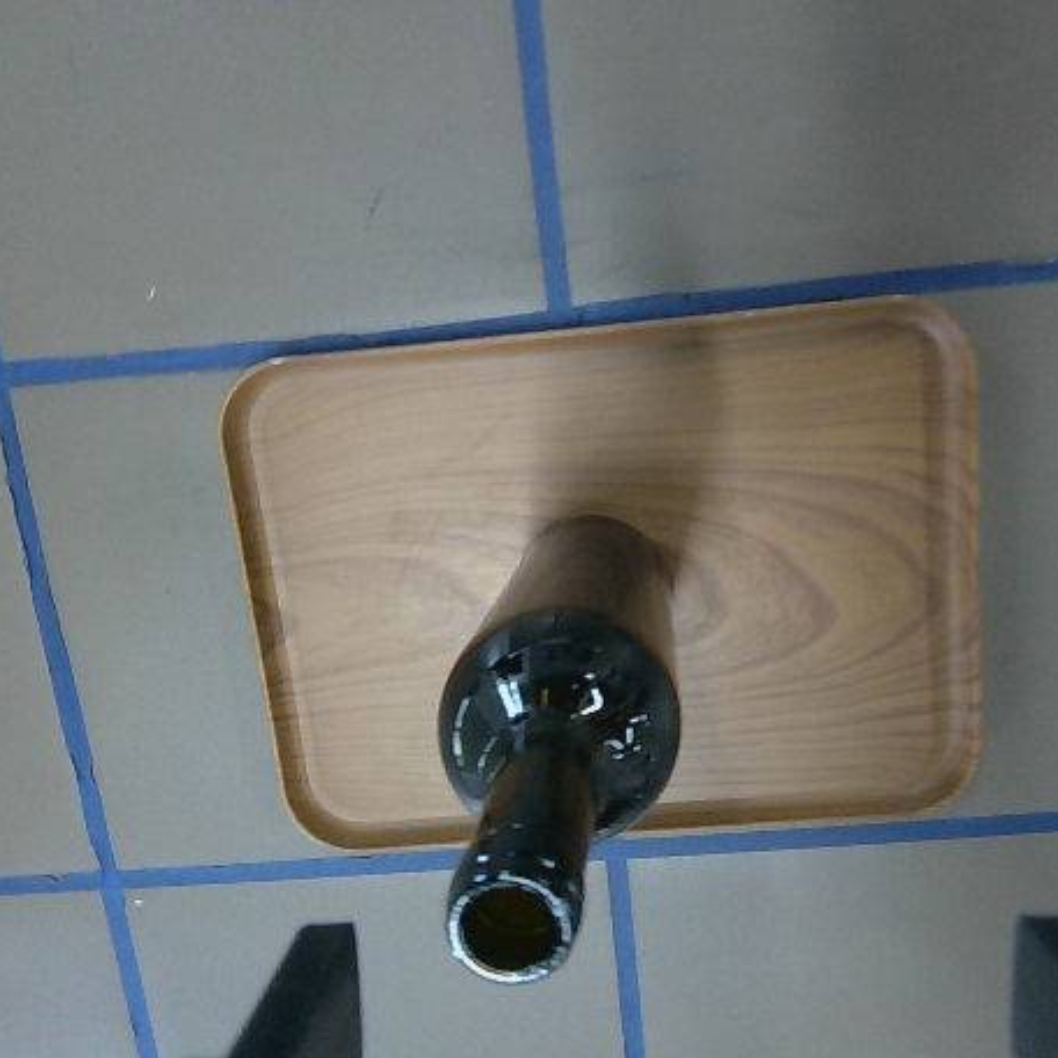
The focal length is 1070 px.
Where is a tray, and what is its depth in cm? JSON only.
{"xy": [792, 446], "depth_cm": 44.5}
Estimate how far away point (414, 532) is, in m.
0.46
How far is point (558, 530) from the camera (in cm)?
44.8
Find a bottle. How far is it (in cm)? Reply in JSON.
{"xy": [560, 720], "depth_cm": 28.8}
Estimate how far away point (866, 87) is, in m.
0.41
